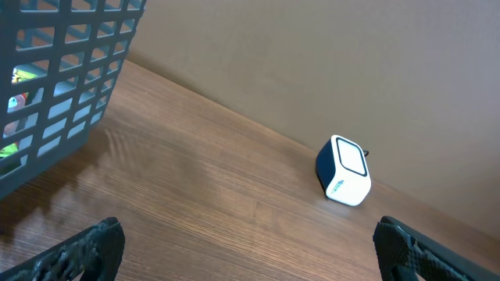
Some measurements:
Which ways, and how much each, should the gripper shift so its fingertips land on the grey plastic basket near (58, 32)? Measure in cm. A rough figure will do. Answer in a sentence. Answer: The grey plastic basket near (58, 32) is 12 centimetres to the left, 6 centimetres up and 10 centimetres forward.
